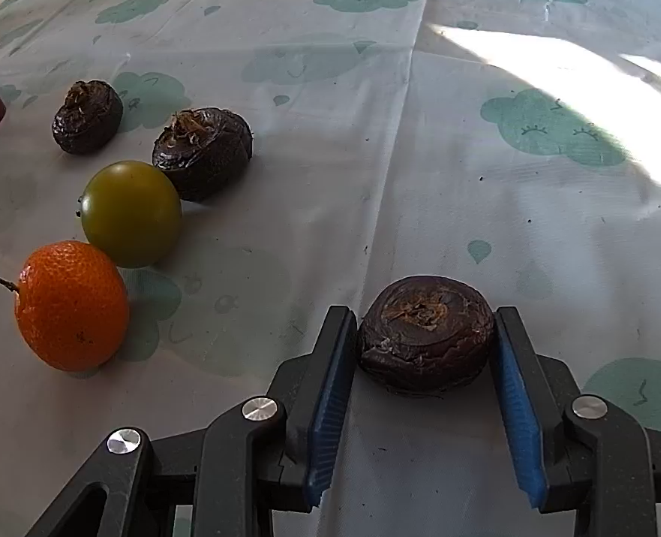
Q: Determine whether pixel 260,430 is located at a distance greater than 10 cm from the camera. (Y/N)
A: N
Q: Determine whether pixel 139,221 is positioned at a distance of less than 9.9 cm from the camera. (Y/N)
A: N
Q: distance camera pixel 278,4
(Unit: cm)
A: Pixel 278,4 sits about 25.1 cm away.
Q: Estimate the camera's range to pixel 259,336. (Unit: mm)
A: 137 mm.
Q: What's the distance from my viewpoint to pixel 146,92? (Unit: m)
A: I'd say 0.218 m.
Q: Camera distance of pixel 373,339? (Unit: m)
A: Pixel 373,339 sits about 0.111 m away.
